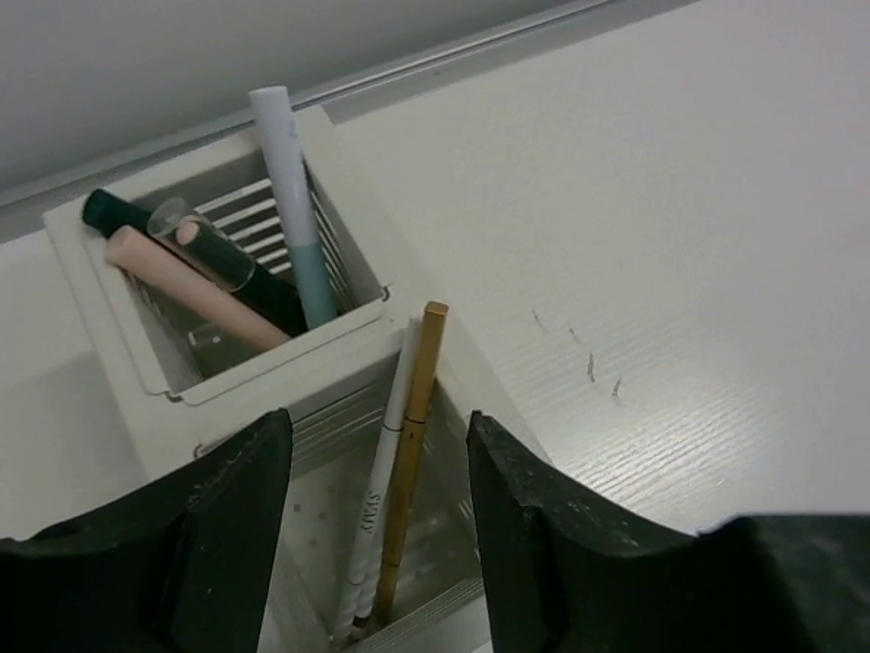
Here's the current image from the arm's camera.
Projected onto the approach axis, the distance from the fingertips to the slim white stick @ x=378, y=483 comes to 1.4 centimeters.
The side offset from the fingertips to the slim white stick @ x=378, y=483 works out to 0.3 centimeters left.
